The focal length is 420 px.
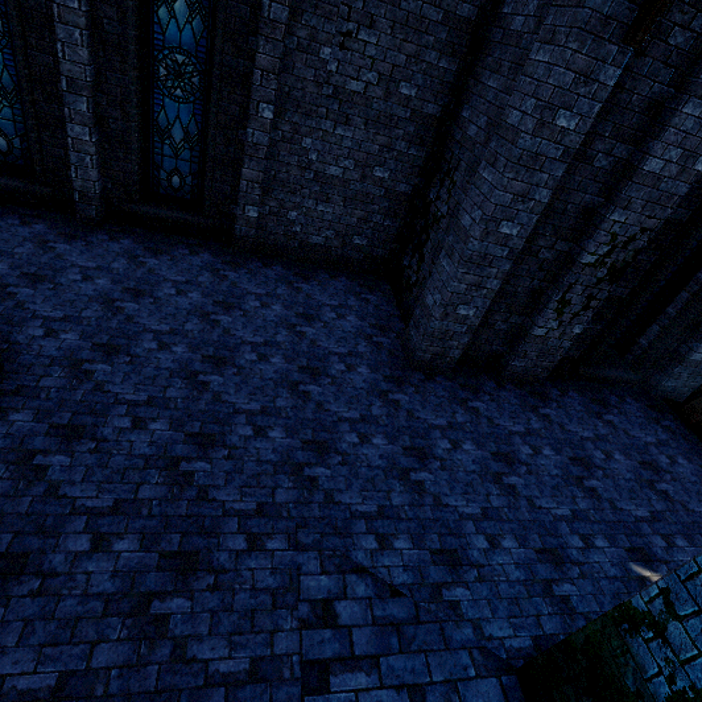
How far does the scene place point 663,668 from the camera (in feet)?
10.1

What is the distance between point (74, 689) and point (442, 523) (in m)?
3.96

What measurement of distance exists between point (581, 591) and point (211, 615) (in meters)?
4.35

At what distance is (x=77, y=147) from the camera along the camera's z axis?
24.5 feet

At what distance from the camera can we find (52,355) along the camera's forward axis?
579 centimetres

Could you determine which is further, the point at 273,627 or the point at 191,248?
the point at 191,248

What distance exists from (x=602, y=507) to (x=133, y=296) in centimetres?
822

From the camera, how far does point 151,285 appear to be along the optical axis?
7.51m

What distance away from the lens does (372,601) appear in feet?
15.0

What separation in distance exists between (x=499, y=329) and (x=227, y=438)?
5.11 metres

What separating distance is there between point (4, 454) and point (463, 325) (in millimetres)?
6422

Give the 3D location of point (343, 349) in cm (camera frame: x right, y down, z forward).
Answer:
(-13, -5, 766)

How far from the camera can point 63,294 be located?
673 centimetres

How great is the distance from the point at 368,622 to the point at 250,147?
7.73 meters

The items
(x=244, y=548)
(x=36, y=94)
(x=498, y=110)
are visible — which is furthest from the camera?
(x=36, y=94)

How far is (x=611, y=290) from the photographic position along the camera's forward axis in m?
7.51

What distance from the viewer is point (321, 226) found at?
9.14 metres

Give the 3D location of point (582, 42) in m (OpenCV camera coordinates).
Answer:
(2.62, -3.49, 4.63)

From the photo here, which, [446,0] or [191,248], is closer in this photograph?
[446,0]

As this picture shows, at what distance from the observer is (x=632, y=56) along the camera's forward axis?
16.5 ft

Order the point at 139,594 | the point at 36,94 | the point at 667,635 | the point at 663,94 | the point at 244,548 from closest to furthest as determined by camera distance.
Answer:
the point at 667,635 < the point at 139,594 < the point at 244,548 < the point at 663,94 < the point at 36,94

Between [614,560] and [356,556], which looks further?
[614,560]

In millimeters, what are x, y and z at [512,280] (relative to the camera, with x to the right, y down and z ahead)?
(2722, -1204, 7065)
